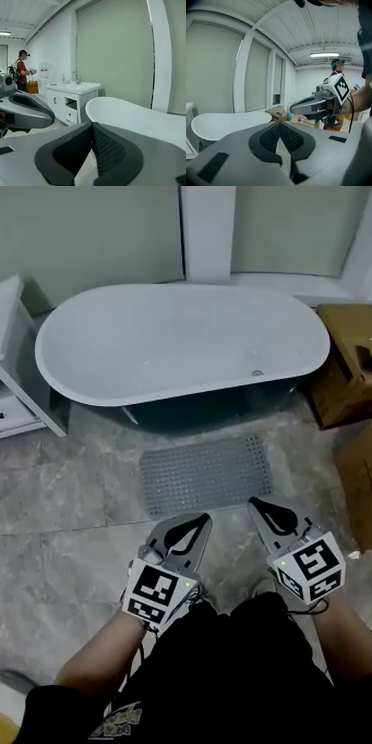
Less than 4.7 ft between the lens and the bathtub at (148, 122)? True or false?
true
What's the depth of the spot at pixel (28, 119) in this frame?
0.4 ft
distance camera the spot at pixel (113, 28)
4.1 ft
How far off is the spot at pixel (76, 67) from whoever took this picture?
6.4 ft
